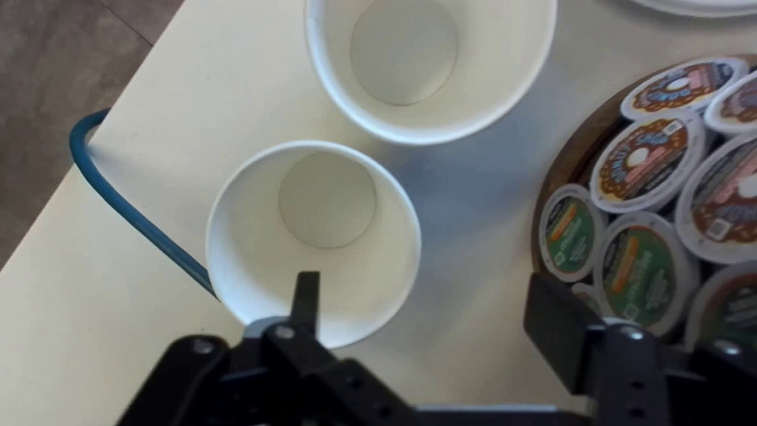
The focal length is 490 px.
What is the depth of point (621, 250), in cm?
20.4
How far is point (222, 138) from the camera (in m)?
0.304
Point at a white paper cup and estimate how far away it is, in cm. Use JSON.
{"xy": [428, 64], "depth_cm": 27.9}
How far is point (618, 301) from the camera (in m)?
0.204
